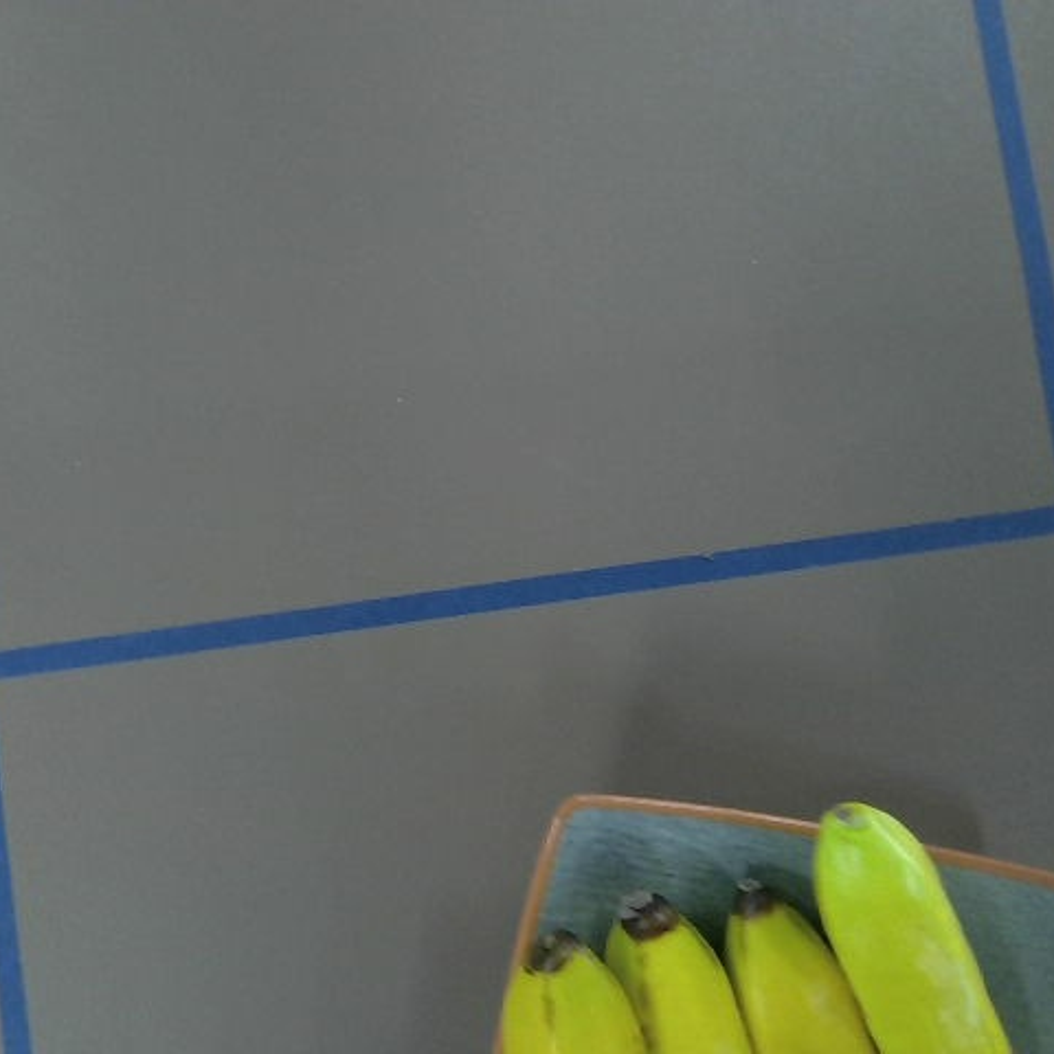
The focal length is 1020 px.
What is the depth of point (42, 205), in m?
0.381
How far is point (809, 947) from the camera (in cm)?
29.5
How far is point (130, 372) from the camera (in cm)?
37.7
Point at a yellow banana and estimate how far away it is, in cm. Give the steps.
Position in the image: (896, 938)
Opposite edges: (841, 965), (953, 915)
Apparent size = √((953 - 841)² + (965 - 915)²) = 123 px
Physical size ≈ 3.3 cm
Distance = focal length · physical size / apparent size = 1020 · 3.3 / 123 = 27.4 cm
